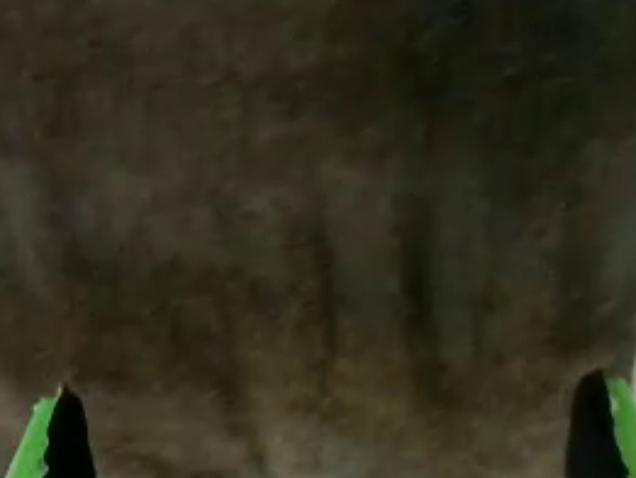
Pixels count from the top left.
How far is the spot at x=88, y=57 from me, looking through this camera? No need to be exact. 15 centimetres
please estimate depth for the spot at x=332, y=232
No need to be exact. 16 centimetres
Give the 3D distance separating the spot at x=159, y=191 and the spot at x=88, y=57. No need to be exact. 3 centimetres
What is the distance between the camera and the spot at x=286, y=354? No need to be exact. 17 centimetres
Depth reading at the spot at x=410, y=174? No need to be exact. 15 centimetres
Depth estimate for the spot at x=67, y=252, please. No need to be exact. 17 centimetres
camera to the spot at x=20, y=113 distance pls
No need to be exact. 15 centimetres
